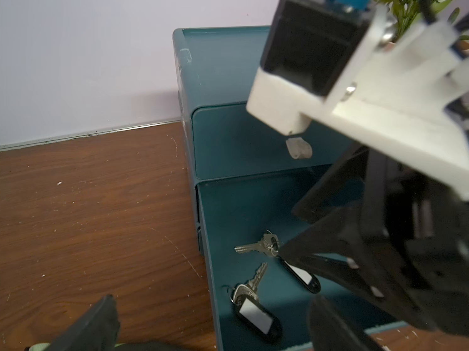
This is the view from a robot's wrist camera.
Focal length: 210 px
find the forward offset of the silver key near [247, 289] from the fingertips along the tool axis
In centimeters, please.
8.3
Estimate the left/right move needed to align the gripper with the silver key near [247, 289]. In centimeters, please.
3.7 to the right
